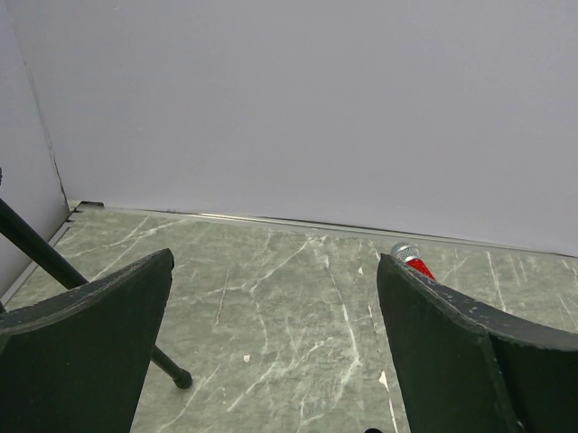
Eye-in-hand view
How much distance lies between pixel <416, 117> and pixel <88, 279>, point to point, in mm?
Roughly 574 mm.

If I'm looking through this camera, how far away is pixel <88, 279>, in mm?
Roughly 518 mm.

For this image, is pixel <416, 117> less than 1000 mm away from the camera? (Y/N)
Y.

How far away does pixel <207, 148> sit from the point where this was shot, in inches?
Roughly 25 in.

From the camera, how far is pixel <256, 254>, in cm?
Roughly 61 cm.

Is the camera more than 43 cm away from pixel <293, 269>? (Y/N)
Y.

